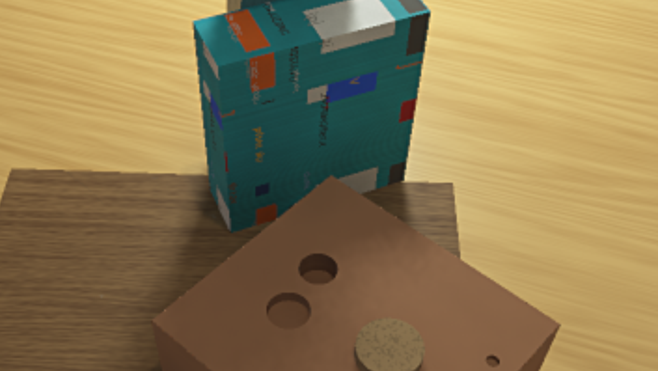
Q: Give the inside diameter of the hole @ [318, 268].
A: about 22 millimeters
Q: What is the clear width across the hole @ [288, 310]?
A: about 24 millimeters
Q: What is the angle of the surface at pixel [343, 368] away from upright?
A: about 90 degrees
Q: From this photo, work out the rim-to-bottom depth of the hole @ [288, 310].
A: about 8 millimeters
